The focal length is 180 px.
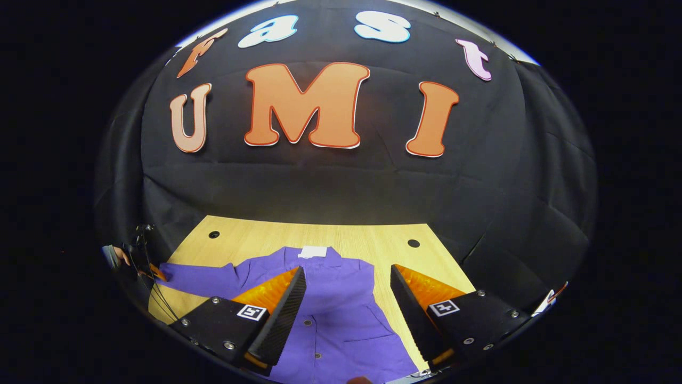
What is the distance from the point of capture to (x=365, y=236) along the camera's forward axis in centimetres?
66.7

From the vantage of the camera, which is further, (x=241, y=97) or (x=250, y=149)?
(x=250, y=149)

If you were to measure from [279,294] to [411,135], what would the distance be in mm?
533

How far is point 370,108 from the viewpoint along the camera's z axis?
40.9cm

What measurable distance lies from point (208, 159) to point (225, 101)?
0.25 metres

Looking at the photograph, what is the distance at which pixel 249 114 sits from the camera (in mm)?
396

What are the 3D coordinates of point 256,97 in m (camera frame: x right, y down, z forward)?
(-0.246, -0.322, 0.363)

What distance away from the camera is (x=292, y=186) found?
576mm

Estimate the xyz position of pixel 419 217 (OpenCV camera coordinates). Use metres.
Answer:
(0.348, 0.102, 0.717)

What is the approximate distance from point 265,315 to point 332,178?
0.52 meters

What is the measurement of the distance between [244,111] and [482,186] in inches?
38.46

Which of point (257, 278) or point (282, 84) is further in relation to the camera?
point (257, 278)

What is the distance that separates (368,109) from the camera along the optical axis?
0.41 m

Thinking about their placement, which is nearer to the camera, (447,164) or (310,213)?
(447,164)

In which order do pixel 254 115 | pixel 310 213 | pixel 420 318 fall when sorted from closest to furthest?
pixel 420 318
pixel 254 115
pixel 310 213

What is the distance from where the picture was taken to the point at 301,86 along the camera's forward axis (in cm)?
35.8

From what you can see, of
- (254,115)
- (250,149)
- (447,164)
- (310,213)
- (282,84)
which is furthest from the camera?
(310,213)

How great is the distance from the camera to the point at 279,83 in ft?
1.14

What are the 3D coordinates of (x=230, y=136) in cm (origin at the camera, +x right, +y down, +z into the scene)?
(-35.9, -22.2, 43.2)

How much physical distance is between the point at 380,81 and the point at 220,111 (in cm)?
49.2

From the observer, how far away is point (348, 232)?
0.69 metres

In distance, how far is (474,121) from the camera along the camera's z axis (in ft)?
1.38

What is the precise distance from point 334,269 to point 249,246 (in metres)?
0.33
